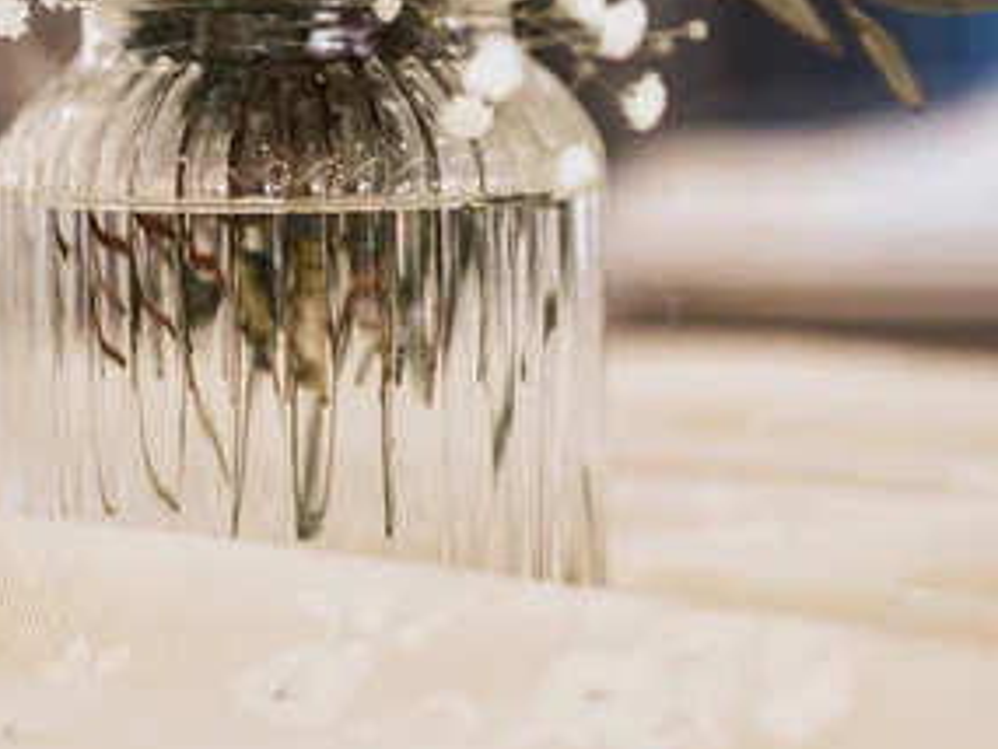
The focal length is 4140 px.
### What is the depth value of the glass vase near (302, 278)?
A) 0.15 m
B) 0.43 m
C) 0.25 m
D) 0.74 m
D) 0.74 m

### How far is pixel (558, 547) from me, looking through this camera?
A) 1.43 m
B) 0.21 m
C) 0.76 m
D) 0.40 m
C) 0.76 m

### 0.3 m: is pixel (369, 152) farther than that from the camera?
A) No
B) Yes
B) Yes

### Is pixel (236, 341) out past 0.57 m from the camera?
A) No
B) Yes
B) Yes

